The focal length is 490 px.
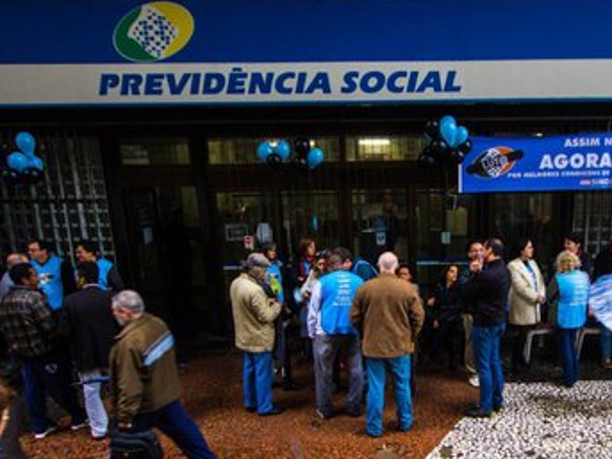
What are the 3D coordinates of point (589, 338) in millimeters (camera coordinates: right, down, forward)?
(3886, 1492, 6206)

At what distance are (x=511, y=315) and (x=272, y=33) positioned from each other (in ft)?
14.1

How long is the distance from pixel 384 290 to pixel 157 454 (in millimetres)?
2157

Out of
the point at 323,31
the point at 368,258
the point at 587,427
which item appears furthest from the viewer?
the point at 368,258

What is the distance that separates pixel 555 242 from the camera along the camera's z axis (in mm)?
6685

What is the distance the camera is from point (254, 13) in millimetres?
6072

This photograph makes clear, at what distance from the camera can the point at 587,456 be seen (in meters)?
3.78

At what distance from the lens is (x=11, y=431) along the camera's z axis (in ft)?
9.56

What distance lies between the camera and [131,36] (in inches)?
246

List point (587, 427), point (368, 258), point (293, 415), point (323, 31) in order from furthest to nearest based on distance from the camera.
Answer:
point (368, 258) > point (323, 31) > point (293, 415) > point (587, 427)

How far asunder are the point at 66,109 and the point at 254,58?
2.52m

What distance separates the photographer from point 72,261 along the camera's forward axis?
7584 millimetres

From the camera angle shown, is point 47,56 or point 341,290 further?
point 47,56

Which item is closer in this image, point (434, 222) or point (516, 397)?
point (516, 397)

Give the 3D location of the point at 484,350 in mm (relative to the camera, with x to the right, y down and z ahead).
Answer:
(1697, 1152, 4439)

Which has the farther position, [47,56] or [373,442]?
[47,56]

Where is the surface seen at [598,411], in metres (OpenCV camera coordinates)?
(2.91, 1.81, 4.46)

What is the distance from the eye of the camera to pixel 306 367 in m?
6.33

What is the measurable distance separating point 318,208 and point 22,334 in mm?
3774

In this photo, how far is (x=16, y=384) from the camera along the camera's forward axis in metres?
6.35

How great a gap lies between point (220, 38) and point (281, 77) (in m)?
0.82

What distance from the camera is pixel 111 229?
24.1 ft

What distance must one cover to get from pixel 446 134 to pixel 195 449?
4.22 metres
